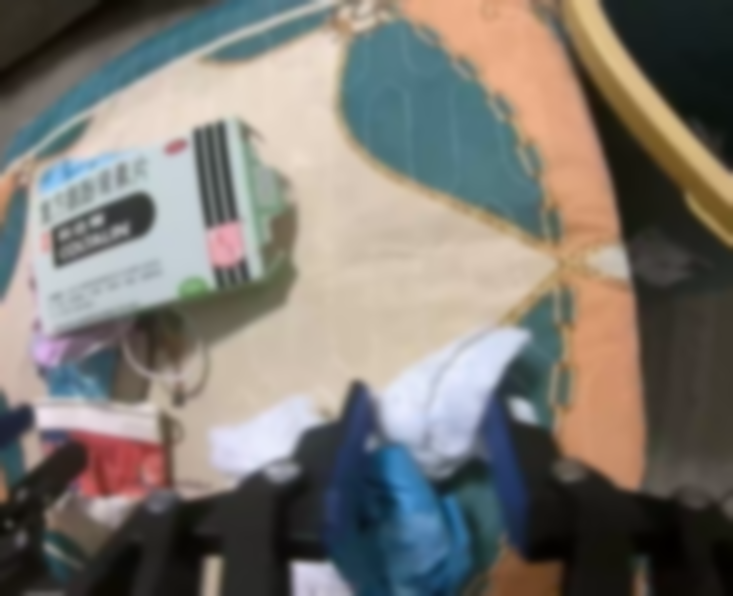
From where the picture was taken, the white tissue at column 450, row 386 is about 0.118 metres away.
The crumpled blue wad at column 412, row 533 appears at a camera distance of 0.107 metres.
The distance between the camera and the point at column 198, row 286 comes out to 0.160 metres.
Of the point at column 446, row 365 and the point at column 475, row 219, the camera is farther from the point at column 475, row 219.
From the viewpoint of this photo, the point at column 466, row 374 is 0.118 metres away.
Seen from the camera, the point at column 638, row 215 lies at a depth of 0.180 metres.
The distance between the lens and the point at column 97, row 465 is 0.172 metres.
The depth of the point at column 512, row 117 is 0.150 metres.
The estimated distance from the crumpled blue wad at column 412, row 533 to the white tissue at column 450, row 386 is 0.046 metres.
